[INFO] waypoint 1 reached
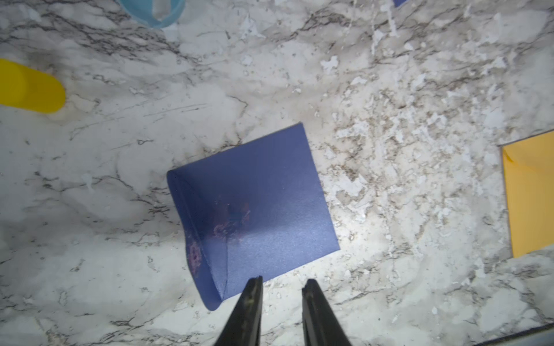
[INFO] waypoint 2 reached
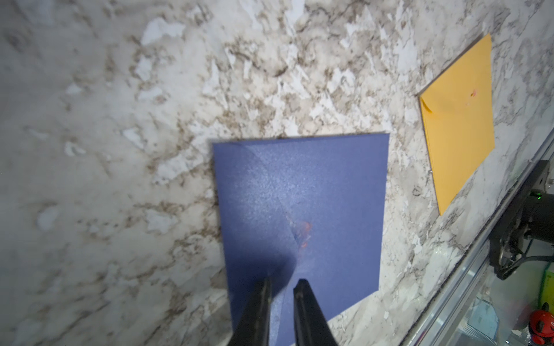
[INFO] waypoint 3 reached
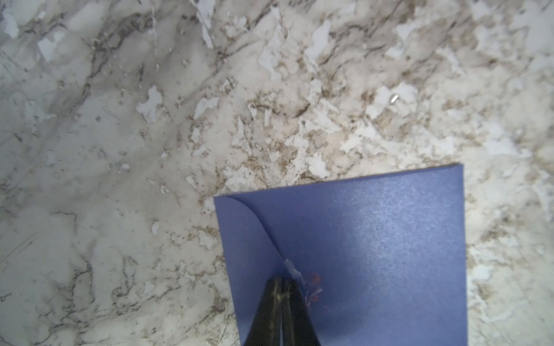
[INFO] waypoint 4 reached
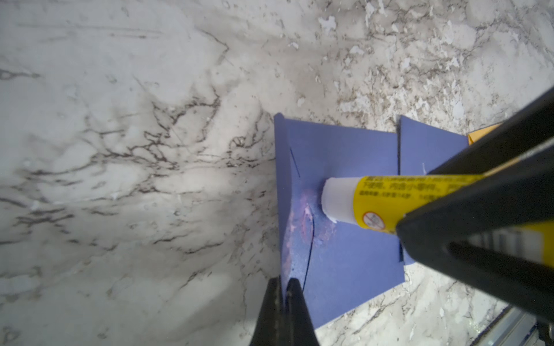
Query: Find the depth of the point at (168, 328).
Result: 8.8 cm.
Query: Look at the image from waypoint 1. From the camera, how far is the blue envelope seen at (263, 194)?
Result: 16.3 cm.
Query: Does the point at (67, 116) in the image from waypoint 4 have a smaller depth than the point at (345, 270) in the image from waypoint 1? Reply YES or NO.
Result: YES.
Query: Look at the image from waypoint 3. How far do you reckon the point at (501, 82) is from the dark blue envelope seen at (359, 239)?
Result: 7.7 cm.
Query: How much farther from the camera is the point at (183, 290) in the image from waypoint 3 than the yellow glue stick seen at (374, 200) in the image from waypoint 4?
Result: 2.5 cm.
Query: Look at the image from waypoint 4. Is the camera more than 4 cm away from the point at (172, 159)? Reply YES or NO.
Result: YES.
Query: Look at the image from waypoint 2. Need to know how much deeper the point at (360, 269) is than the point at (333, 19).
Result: 3.4 cm.
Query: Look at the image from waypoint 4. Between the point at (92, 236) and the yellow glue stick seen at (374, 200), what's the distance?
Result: 11.6 cm.
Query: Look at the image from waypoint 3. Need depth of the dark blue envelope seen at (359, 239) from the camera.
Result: 8.5 cm.
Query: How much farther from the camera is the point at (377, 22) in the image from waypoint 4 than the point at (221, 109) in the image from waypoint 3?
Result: 6.8 cm.
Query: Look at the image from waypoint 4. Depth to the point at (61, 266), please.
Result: 7.5 cm.
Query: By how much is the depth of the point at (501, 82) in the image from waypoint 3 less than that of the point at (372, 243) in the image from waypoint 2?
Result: 5.9 cm.
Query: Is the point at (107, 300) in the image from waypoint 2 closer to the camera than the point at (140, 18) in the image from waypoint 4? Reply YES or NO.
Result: YES.
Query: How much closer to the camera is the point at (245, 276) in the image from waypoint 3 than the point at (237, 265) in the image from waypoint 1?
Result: 7.0 cm.
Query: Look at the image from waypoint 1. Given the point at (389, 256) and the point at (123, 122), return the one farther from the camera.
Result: The point at (389, 256).
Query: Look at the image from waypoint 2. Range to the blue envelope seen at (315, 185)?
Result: 9.9 cm.
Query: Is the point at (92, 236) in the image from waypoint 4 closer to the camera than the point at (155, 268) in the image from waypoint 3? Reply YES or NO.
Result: YES.
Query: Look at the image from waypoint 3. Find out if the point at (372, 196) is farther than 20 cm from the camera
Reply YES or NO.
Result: NO.
